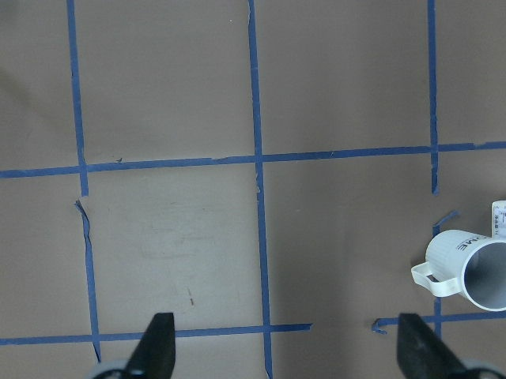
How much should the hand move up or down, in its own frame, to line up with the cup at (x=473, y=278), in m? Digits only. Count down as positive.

0.098

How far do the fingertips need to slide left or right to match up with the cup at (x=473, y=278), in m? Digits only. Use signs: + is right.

0.280

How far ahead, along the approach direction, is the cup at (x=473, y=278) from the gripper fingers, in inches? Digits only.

12.9

